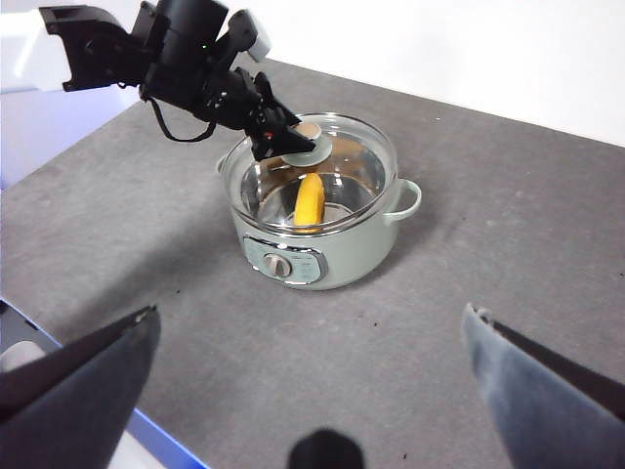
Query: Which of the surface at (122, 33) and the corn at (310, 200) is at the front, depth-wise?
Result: surface at (122, 33)
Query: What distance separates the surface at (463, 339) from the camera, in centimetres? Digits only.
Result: 57.0
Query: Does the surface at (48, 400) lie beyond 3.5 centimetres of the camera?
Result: yes
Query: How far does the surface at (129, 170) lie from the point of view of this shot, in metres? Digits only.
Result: 0.858
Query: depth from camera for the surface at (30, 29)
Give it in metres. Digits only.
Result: 0.355
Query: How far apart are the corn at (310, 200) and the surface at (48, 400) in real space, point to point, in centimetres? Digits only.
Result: 56.2
